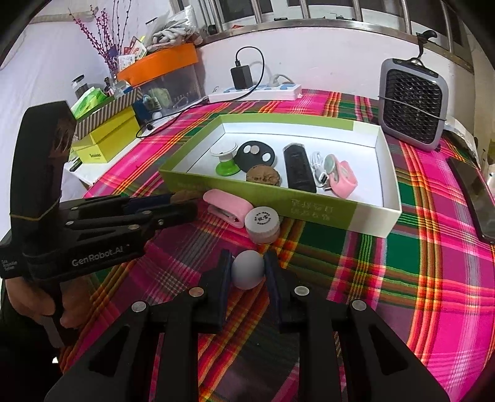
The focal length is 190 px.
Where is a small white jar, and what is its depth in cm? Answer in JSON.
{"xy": [263, 224], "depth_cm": 14.3}
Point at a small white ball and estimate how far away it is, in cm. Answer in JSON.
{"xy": [247, 274], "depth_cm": 10.8}
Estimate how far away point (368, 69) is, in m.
0.309
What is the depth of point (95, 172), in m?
0.373
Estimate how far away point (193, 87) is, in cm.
53.7
